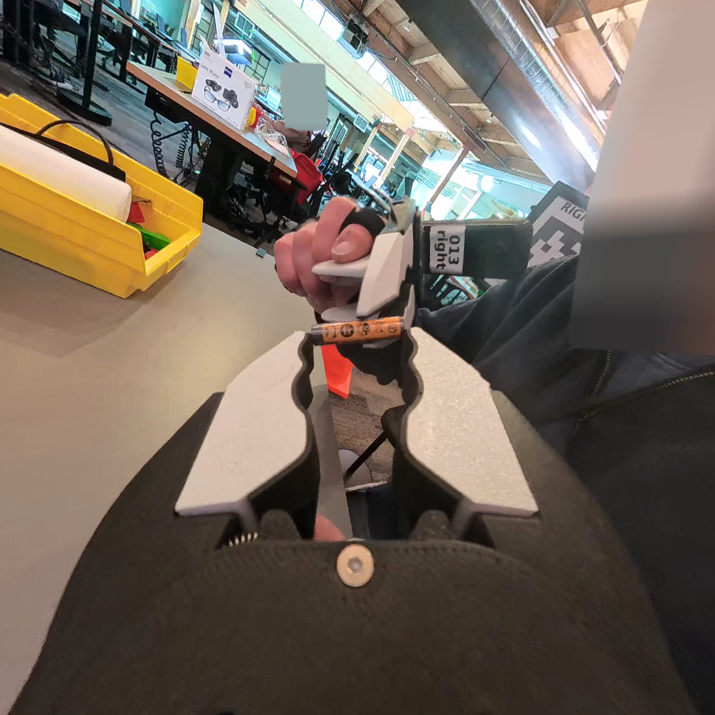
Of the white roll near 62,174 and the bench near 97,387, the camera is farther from the white roll.
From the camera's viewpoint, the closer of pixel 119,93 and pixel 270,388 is pixel 270,388.
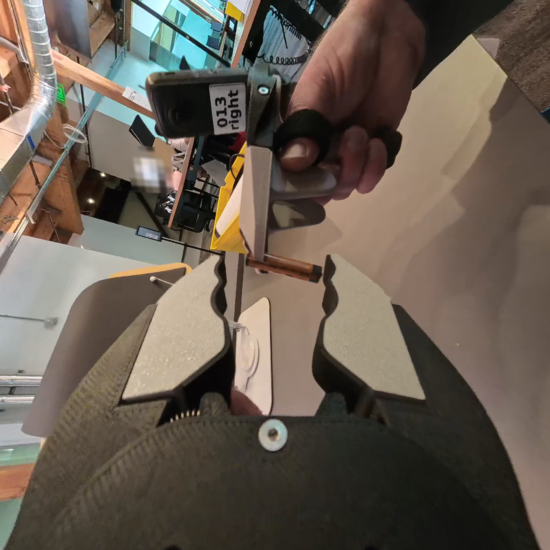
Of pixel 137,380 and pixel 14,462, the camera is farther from pixel 14,462.
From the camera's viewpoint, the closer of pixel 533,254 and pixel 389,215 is pixel 533,254.
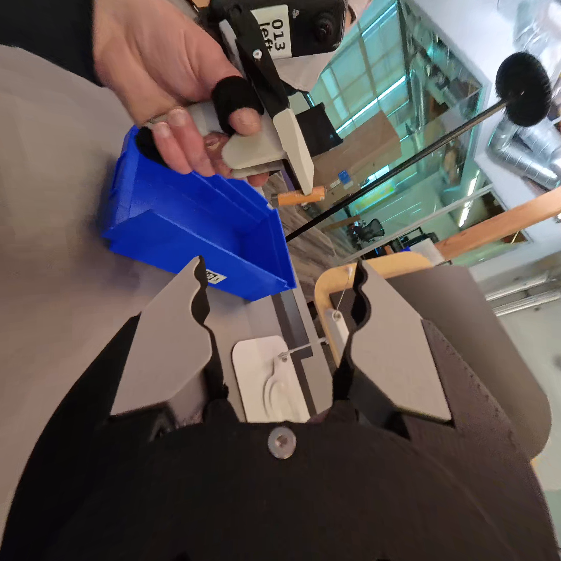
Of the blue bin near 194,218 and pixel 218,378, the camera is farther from the blue bin near 194,218.
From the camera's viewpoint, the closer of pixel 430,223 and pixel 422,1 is pixel 422,1.
